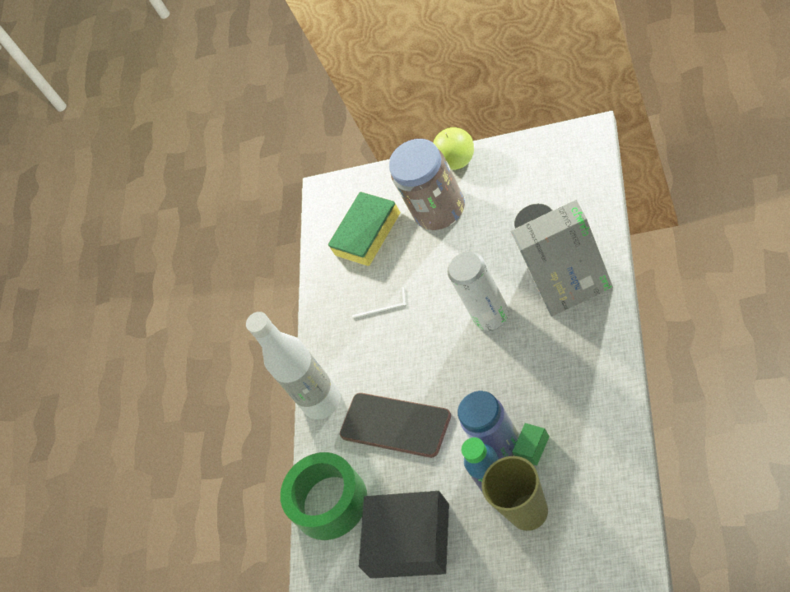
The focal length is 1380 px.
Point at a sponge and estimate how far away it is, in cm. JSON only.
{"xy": [364, 228], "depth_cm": 208.8}
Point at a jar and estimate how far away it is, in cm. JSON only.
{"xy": [426, 184], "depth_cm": 198.6}
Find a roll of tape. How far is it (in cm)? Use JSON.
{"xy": [309, 478], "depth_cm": 190.4}
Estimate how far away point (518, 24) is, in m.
2.394
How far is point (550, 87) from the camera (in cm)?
253.5
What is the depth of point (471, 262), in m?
1.863
